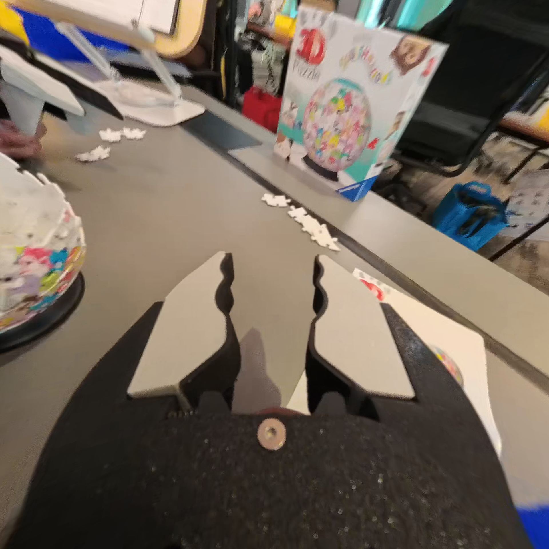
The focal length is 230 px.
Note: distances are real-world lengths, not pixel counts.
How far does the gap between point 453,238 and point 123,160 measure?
6.244 ft

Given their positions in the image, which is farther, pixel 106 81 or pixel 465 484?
pixel 106 81

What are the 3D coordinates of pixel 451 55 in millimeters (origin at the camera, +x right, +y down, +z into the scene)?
(795, -986, 1035)

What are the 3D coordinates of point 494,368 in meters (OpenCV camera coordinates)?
(0.213, 0.091, 0.224)

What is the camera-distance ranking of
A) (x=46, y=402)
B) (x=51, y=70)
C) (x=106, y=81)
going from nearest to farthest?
(x=46, y=402) < (x=51, y=70) < (x=106, y=81)

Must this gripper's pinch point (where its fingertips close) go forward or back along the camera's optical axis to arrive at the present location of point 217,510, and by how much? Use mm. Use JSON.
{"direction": "back", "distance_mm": 104}

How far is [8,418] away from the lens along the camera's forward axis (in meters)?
0.134

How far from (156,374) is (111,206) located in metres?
0.273

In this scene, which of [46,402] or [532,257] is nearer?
[46,402]

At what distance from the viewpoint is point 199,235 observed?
0.860 ft

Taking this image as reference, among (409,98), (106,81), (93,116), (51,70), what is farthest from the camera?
(106,81)

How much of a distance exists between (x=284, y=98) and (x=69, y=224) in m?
0.386

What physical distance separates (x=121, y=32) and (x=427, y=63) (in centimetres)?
40.7

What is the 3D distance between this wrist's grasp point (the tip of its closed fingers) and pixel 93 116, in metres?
0.483

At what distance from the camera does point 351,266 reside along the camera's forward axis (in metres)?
0.280

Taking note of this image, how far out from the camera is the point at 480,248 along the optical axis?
5.458ft

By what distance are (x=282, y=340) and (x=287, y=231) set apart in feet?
0.499

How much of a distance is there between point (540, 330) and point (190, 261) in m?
0.407

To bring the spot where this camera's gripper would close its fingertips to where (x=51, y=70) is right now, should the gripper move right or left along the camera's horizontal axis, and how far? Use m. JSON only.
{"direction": "left", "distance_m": 0.227}

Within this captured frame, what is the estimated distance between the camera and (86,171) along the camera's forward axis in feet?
0.976

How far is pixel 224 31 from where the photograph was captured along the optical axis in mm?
1140

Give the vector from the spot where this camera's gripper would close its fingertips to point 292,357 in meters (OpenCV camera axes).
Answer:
(0.015, 0.079, 0.048)

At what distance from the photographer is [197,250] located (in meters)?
0.247

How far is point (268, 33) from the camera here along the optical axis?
6.860 ft

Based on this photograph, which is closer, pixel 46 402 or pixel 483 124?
pixel 46 402

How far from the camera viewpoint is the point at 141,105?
45.9 centimetres

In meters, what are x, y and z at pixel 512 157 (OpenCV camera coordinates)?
(3.633, -1.794, 3.520)
